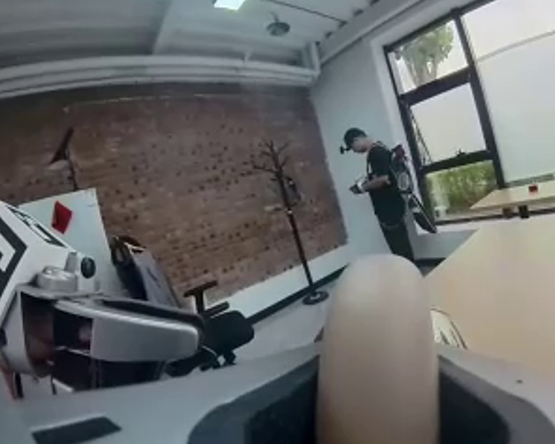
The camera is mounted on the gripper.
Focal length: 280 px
From the viewpoint of this photo, the point at (313, 153) is 347 centimeters away.
Of the point at (503, 12) and the point at (211, 113), the camera is closer to the point at (503, 12).
The distance from the camera to the point at (262, 68) is 269 centimeters.
Measured from the camera, the farther of the point at (424, 168) and the point at (499, 239) is the point at (424, 168).
